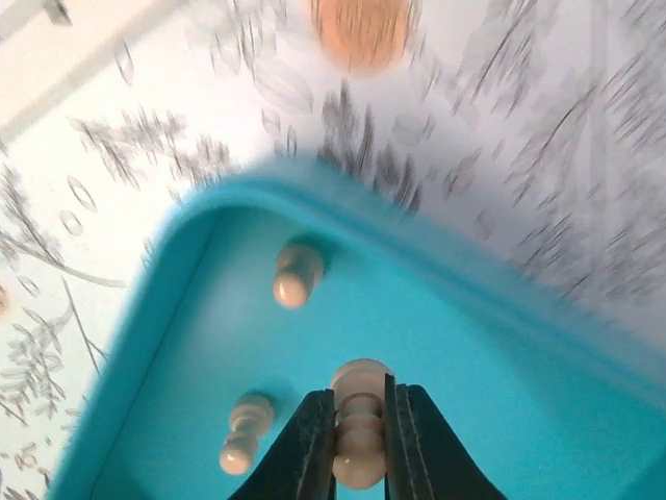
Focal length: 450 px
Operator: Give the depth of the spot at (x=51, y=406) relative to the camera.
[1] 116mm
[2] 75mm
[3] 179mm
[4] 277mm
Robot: [3]
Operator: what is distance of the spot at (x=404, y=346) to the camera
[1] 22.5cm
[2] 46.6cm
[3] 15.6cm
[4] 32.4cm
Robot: [3]
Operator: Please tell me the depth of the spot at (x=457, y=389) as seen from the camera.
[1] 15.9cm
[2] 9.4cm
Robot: [1]
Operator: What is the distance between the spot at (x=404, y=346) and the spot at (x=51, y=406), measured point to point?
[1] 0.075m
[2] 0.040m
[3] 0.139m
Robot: [3]
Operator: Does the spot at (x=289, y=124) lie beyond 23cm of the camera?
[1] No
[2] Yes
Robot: [1]
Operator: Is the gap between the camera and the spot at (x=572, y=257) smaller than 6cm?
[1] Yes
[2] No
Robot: [2]
